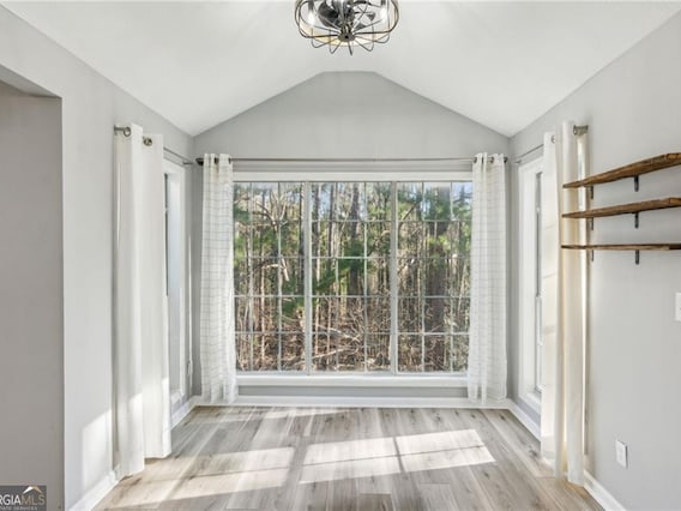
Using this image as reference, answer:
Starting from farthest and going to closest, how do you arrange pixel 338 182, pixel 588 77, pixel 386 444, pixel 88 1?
pixel 338 182, pixel 386 444, pixel 588 77, pixel 88 1

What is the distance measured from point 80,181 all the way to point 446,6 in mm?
2231

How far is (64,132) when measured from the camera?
2297mm

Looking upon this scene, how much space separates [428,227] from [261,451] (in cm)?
232

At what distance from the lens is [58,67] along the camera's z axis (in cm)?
226

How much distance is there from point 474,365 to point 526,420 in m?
0.59

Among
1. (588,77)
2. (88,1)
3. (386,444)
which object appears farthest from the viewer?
(386,444)

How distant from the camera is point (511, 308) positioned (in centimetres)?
394

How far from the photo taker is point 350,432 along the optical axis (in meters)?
3.48

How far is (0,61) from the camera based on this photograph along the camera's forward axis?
1902 millimetres

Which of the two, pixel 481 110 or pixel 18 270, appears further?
pixel 481 110

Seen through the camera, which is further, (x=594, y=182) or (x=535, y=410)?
(x=535, y=410)

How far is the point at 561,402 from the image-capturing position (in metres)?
2.67

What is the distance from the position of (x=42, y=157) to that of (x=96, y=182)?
337 millimetres

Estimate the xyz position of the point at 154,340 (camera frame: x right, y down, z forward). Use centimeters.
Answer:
(-123, 56, 299)

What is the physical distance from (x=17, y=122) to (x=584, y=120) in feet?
10.2

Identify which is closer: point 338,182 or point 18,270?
point 18,270

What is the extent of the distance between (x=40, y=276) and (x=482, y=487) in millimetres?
2714

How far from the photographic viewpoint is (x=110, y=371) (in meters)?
2.74

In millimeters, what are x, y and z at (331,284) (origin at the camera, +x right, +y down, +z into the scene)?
(-80, 272, 4149)

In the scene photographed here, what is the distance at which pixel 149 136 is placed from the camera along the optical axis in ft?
9.65

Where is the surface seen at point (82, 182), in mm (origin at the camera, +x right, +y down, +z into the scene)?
(-1389, -390, 2453)

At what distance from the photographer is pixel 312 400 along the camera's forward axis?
4084mm
